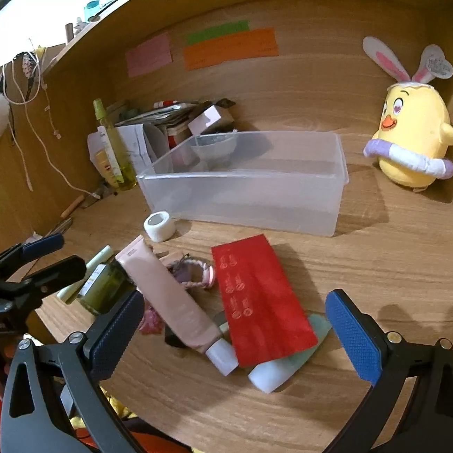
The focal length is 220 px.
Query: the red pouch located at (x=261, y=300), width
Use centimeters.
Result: 5.4cm
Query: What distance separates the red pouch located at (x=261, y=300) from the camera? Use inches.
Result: 6.1in
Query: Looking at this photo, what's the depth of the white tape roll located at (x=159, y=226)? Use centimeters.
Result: 26.2cm
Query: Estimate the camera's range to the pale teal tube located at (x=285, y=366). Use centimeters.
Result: 12.4cm
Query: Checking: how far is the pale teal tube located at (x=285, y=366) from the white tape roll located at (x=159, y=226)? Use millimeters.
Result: 214mm
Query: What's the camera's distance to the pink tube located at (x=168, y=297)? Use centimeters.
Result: 16.0cm
